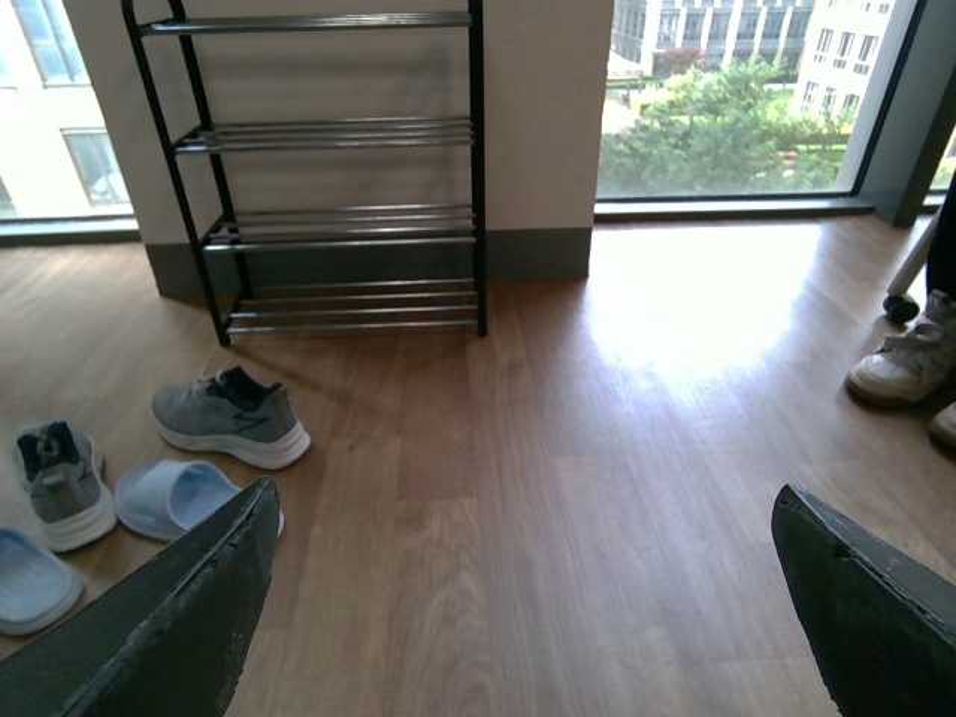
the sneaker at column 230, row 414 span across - 116 millimeters
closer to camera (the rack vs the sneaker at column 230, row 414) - the sneaker
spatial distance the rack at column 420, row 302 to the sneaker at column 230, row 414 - 515 millimeters
